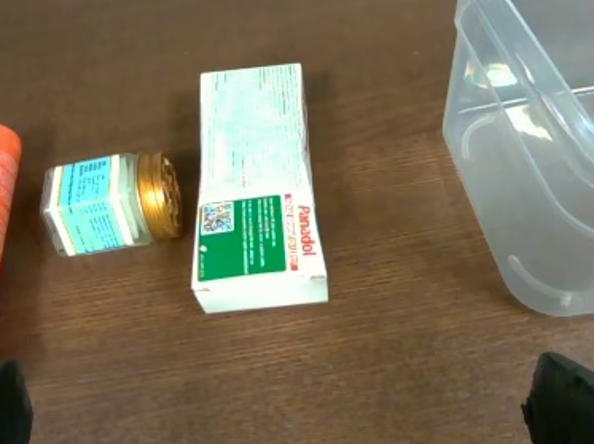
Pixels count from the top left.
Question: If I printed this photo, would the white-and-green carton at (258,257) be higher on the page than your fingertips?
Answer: Yes.

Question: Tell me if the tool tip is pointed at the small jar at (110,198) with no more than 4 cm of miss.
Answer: No.

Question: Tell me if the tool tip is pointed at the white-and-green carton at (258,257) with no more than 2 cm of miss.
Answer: No.

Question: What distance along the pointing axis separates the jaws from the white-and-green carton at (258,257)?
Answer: Approx. 9.9 cm.

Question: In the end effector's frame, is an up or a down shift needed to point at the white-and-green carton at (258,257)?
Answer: Down.

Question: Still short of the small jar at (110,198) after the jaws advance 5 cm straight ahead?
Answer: Yes.

